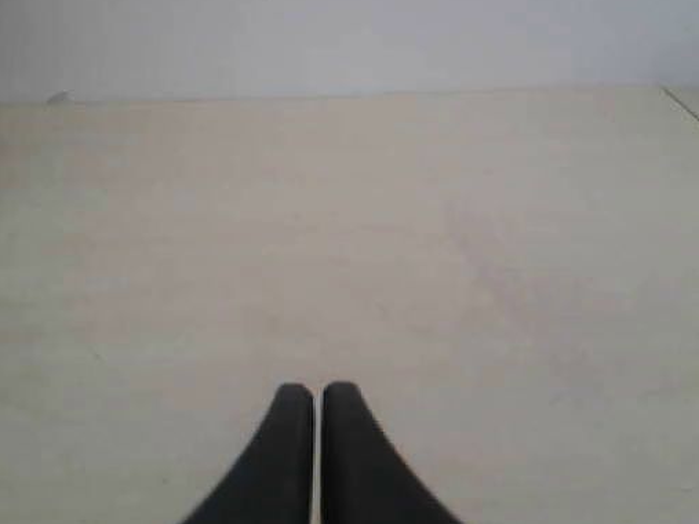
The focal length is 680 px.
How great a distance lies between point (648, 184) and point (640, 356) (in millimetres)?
197

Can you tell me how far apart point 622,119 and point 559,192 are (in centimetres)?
15.4

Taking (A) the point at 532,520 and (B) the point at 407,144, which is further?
(B) the point at 407,144

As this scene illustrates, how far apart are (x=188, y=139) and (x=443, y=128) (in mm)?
224

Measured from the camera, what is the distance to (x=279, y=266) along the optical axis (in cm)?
43.4

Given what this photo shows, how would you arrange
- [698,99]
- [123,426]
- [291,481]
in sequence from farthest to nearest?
[698,99], [123,426], [291,481]

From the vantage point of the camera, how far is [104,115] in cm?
62.7

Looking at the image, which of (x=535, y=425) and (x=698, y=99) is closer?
(x=535, y=425)

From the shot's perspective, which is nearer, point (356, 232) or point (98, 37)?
point (356, 232)

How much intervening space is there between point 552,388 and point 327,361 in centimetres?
11.6

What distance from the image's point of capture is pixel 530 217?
1.582 ft

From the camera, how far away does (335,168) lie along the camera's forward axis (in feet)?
1.78

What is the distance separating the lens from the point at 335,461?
9.5 centimetres

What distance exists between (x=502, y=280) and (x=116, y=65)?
42.0 cm

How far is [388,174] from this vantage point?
53.5cm

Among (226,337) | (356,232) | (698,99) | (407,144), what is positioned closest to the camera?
(226,337)

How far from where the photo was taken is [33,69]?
62.4cm

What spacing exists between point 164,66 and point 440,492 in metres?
0.48

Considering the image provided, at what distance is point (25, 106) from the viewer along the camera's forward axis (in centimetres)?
64.2

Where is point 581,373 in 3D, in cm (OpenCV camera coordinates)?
(12.0, 5.7, 36.0)

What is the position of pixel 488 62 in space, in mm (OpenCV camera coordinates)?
(132, -189, 648)

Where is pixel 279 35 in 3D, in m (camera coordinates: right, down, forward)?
(-0.064, -0.208, 0.618)

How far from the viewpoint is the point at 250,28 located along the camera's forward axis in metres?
0.61
